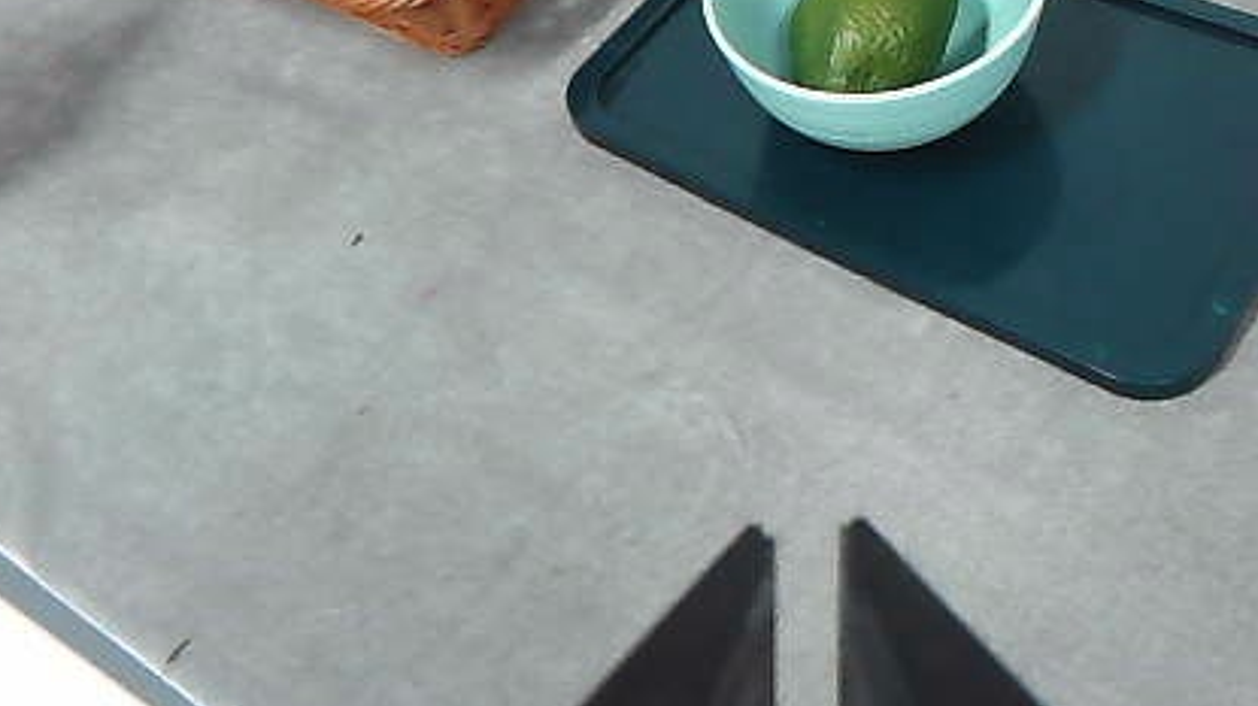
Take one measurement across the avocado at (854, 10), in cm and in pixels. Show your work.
Actual size ≈ 5.7 cm
Edges: (792, 10), (956, 10)
Apparent size = 956 - 792 = 164 px
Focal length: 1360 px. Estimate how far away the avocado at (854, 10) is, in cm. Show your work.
Depth = focal length · actual size / apparent size = 1360 · 5.7 / 164 = 47.3 cm
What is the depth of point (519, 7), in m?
0.573
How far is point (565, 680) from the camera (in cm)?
39.4
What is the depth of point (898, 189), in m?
0.482
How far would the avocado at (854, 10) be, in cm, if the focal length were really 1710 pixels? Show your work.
Depth = focal length · actual size / apparent size = 1710 · 5.7 / 164 = 59.4 cm
